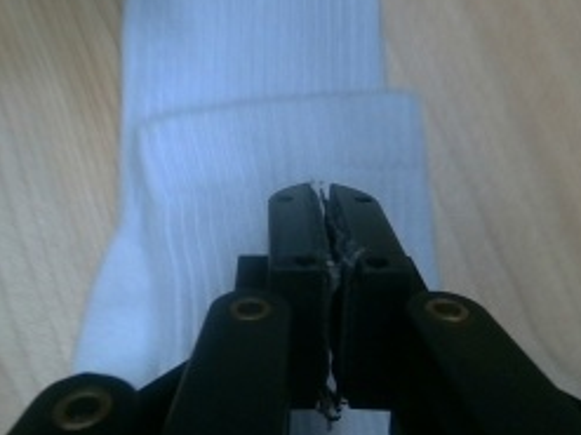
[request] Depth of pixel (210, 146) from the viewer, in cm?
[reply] 12.7 centimeters.
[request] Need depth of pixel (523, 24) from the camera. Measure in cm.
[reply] 15.3 centimeters.
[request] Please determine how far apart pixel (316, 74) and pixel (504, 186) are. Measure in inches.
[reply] 2.3 inches.
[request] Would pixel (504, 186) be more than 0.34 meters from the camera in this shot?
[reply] No.
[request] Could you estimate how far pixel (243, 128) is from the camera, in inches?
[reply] 5.0 inches.
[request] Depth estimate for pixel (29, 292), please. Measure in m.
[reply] 0.121 meters.
